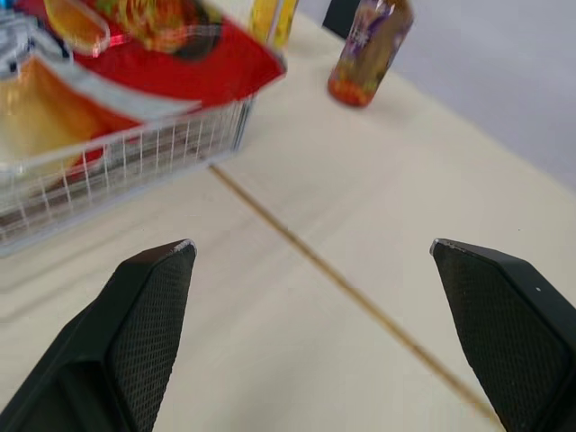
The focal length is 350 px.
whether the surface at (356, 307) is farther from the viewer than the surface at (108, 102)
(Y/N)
Y

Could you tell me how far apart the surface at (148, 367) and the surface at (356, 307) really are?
21.7 cm

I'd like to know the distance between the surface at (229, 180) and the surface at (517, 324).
27.2 cm

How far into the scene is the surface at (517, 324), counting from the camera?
6.6 cm

